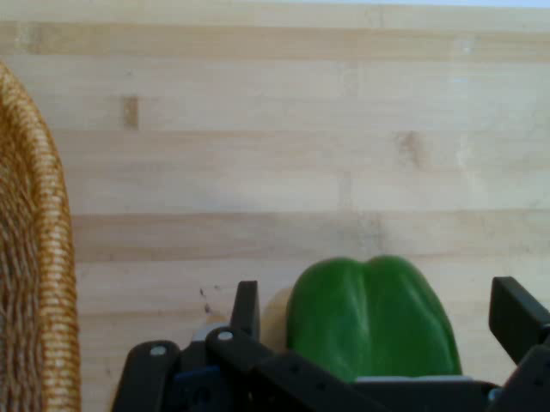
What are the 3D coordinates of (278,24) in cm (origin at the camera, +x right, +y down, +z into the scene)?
(0.2, -11.3, 32.6)

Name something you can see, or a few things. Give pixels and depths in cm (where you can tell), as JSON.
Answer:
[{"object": "green bell pepper", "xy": [369, 322], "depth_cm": 19.1}, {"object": "wicker basket", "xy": [34, 258]}, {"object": "wooden cutting board", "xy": [301, 154], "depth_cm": 28.8}]

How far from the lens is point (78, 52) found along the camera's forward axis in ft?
0.988

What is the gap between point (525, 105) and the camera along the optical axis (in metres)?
0.314

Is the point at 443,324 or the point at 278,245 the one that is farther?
the point at 278,245

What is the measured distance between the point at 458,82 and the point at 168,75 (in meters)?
0.174

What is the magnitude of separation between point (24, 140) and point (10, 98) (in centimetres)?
1.7

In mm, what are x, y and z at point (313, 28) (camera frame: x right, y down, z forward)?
(24, -111, 327)

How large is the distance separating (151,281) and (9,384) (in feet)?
0.239

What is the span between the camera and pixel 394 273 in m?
0.204

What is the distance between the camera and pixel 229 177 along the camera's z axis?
278mm

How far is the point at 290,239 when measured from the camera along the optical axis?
267 millimetres

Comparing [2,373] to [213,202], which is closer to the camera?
[2,373]

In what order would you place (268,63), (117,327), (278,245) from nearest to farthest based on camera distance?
(117,327) < (278,245) < (268,63)

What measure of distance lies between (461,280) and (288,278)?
0.288 ft

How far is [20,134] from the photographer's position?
0.626 ft

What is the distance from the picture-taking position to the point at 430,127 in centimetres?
30.2

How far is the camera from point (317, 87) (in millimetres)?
308
